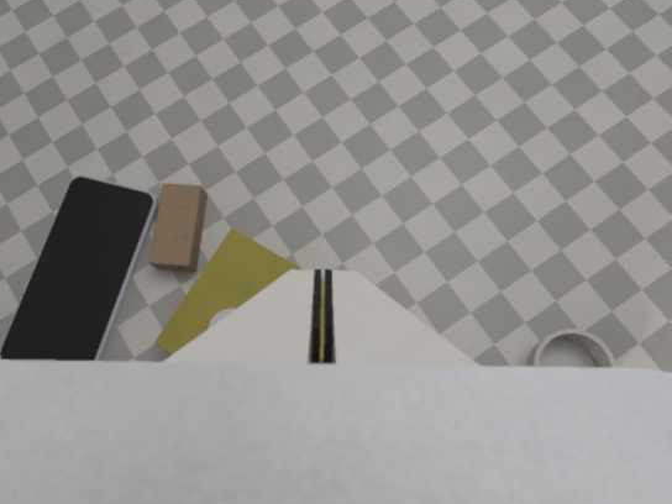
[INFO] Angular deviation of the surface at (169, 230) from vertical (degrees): 90
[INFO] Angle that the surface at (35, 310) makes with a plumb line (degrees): 90
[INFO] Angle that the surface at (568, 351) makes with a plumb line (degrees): 90
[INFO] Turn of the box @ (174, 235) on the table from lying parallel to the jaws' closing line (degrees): 86
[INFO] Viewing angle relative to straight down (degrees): 17
